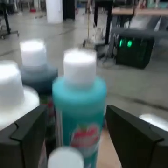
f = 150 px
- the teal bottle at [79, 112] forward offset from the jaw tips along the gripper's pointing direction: 10 millimetres
